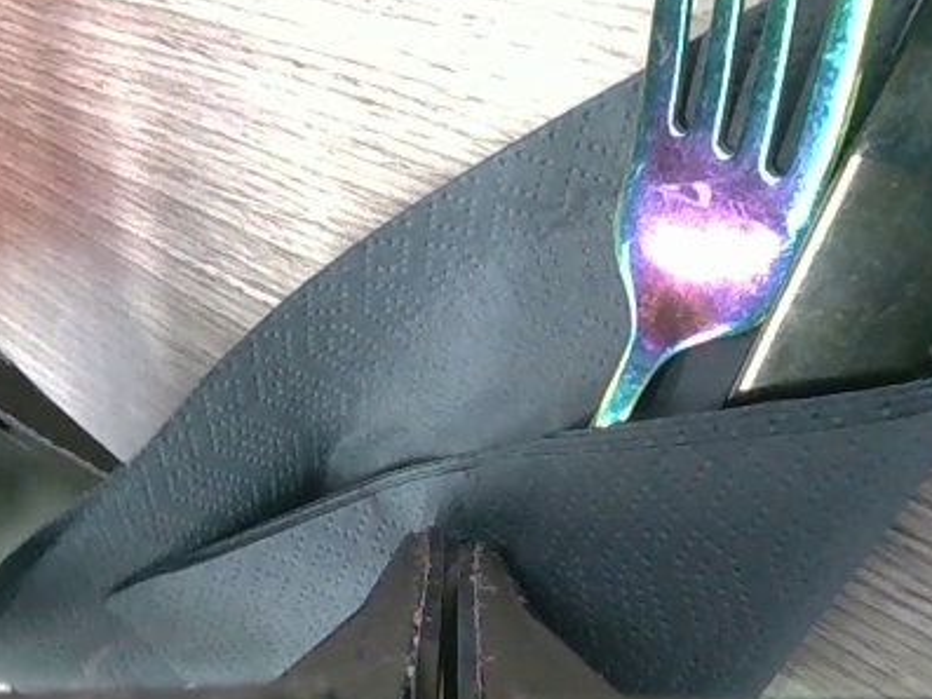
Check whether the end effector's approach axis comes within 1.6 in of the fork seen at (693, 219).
No.

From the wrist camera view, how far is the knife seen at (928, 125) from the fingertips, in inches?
3.6

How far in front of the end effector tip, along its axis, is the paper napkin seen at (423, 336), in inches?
0.8

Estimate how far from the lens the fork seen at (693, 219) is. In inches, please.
4.1

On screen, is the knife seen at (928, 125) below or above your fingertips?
Above.

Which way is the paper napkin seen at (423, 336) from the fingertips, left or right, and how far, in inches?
left: 0.2

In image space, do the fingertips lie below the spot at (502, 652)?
No.

